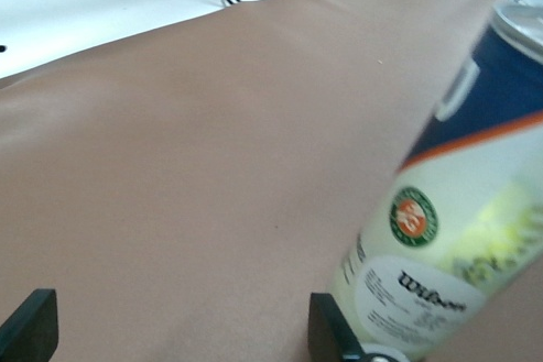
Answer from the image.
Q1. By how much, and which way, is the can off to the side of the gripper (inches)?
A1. 4.7 in right

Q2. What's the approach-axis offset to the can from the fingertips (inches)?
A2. ~0.8 in

